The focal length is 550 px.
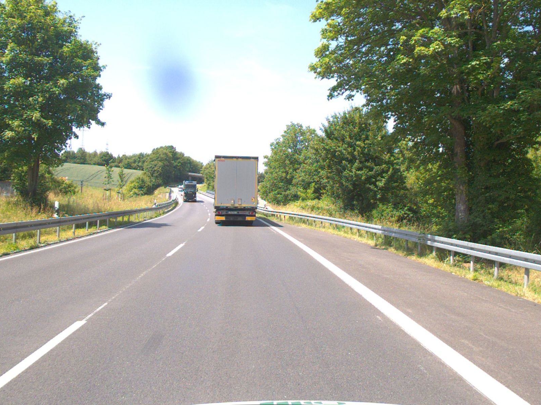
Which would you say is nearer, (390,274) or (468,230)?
(390,274)

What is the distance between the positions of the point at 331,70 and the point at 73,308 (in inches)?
600

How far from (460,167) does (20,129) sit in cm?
2125

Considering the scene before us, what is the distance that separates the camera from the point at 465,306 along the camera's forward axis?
8.18 meters

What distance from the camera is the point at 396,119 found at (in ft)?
60.6

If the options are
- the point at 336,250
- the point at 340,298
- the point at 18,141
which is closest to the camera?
the point at 340,298

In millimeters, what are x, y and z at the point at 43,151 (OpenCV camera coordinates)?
(-12138, -2608, 29206)

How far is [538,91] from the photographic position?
46.7 ft

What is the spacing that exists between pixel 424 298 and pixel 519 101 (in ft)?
27.7

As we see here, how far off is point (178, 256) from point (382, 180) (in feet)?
77.9

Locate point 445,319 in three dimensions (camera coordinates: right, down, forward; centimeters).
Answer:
(222, 142, 690)

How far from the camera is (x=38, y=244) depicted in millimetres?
16840

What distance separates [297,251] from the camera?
15397 millimetres

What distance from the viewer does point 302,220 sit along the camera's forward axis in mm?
36019

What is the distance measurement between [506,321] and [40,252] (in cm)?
1124

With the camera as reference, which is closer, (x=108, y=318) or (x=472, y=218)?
(x=108, y=318)

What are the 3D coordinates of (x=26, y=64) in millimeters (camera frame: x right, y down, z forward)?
(-12886, -6990, 28941)

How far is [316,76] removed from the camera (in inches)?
803

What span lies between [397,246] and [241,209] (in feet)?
45.2

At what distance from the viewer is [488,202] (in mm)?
16895

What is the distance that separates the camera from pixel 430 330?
635 centimetres

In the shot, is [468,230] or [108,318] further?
[468,230]

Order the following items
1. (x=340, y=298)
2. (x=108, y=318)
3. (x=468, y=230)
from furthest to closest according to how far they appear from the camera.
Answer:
1. (x=468, y=230)
2. (x=340, y=298)
3. (x=108, y=318)
